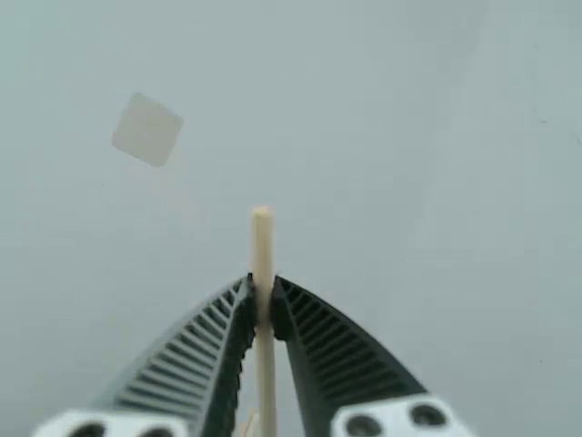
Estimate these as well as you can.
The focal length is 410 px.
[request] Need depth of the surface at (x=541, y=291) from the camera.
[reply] 582 mm
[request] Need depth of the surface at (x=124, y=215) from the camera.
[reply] 402 mm
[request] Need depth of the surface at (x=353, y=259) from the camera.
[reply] 591 mm
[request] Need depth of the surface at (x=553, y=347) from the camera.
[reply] 582 mm
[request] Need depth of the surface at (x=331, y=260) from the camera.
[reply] 567 mm
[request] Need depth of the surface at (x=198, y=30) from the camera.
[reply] 406 mm
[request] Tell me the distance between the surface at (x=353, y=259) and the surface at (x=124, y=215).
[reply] 322 mm
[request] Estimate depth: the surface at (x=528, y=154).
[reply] 566 mm
